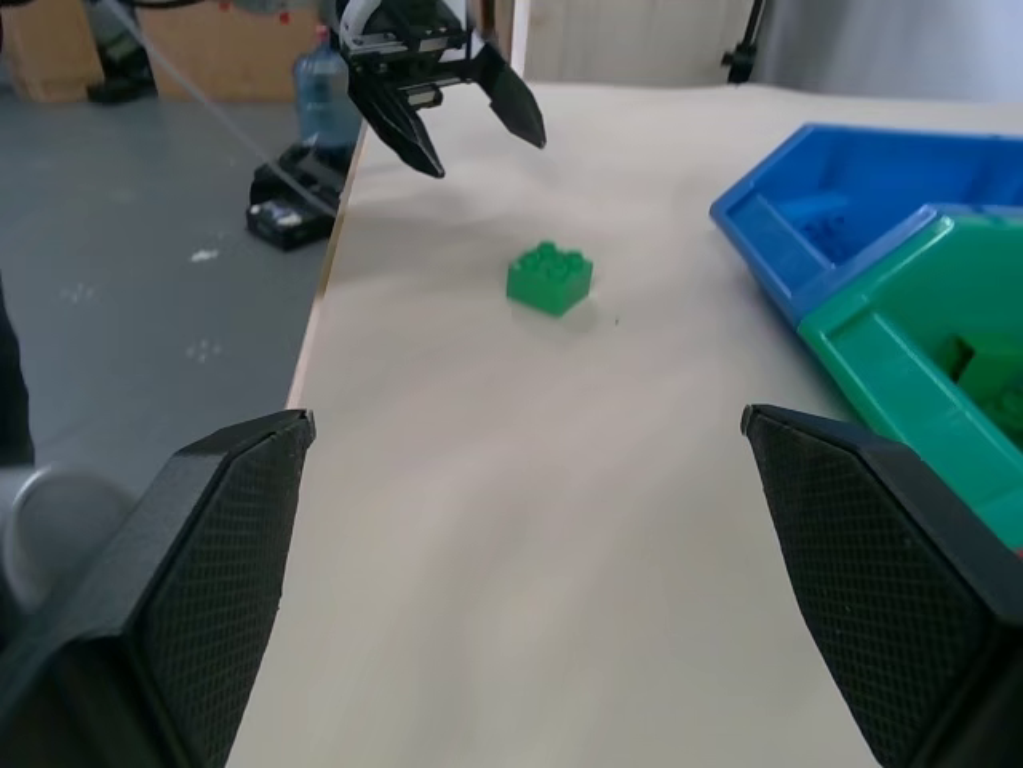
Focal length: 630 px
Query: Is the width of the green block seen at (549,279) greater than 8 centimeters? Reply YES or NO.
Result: NO
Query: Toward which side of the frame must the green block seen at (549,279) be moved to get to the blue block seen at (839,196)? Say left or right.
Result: right
